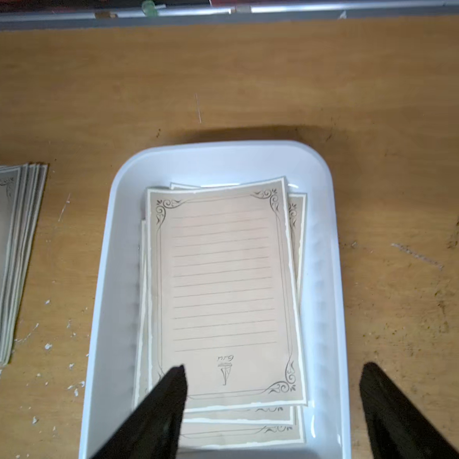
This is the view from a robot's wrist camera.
what sideways move puts the gripper in line with the shallow white plastic tray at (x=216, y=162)? Use a full sentence. -> The arm's lateral step to align the jaws with the shallow white plastic tray is 6.3 centimetres left.
Measured only along the gripper's pointing direction, how far away from the fingertips is the shallow white plastic tray? Use a full sentence. -> The remaining forward travel before the fingers are even with the shallow white plastic tray is 25.4 centimetres.
Determine the vertical component, in the gripper camera image, of the shallow white plastic tray's offset from the gripper's pointing line. Use a full sentence. -> The end-effector-frame vertical offset from the gripper line to the shallow white plastic tray comes out to 1.6 centimetres up.
